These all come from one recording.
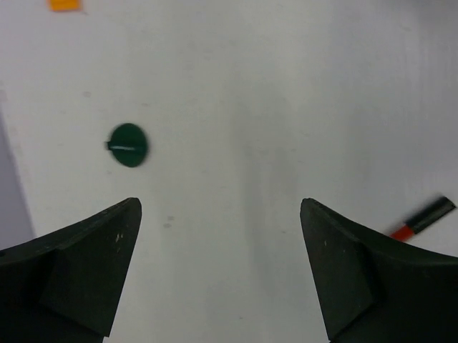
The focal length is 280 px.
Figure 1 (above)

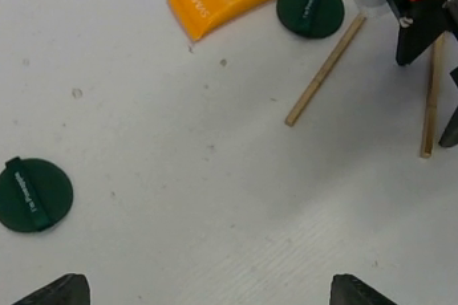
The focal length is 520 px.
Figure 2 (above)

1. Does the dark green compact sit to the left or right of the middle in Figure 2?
left
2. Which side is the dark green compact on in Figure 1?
left
